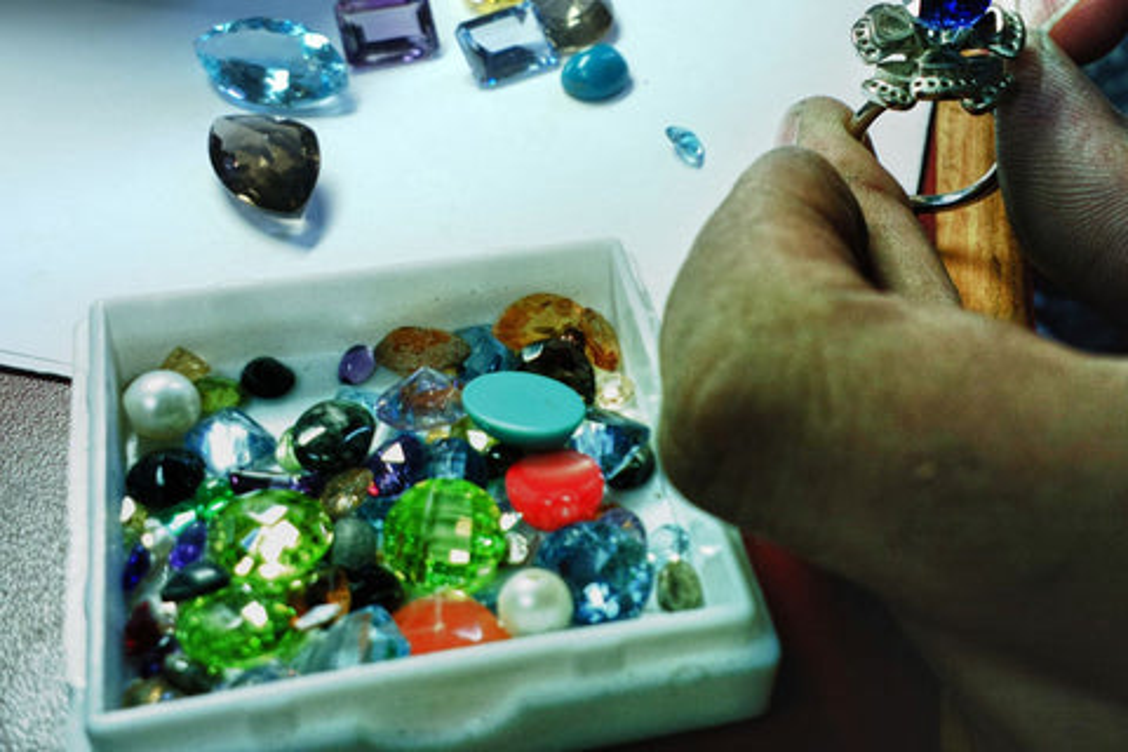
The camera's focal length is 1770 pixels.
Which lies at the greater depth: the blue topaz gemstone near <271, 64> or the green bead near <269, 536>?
The blue topaz gemstone
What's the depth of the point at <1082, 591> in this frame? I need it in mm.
158 mm
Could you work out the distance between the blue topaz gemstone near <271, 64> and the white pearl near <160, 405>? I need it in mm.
79 mm
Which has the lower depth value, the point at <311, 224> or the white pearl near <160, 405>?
The white pearl near <160, 405>
